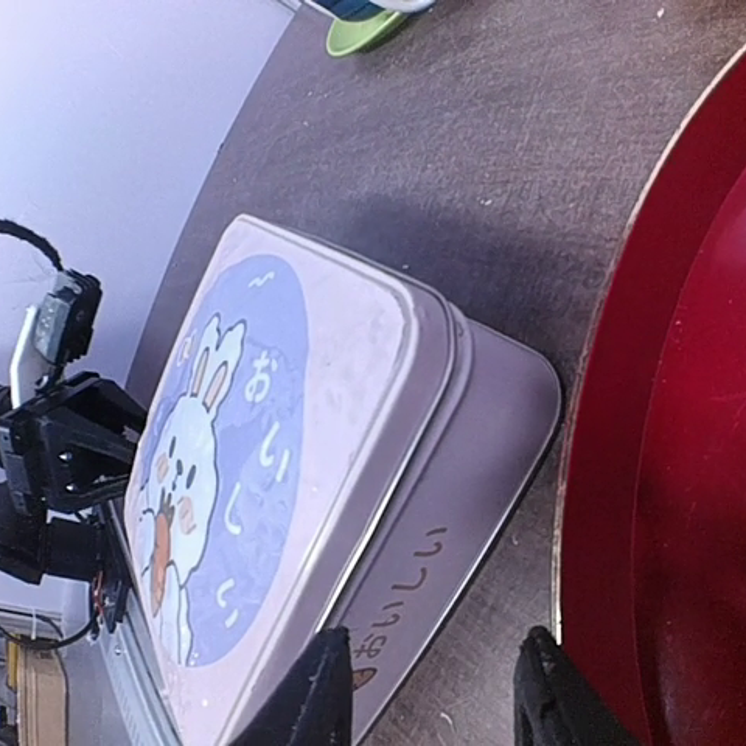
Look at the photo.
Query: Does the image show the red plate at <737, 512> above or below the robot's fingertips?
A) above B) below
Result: A
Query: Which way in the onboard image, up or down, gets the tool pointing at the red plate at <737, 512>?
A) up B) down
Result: A
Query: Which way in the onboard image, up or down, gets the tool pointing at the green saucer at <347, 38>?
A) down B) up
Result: B
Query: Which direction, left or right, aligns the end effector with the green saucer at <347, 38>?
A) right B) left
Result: B
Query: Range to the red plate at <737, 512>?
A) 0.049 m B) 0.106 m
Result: B
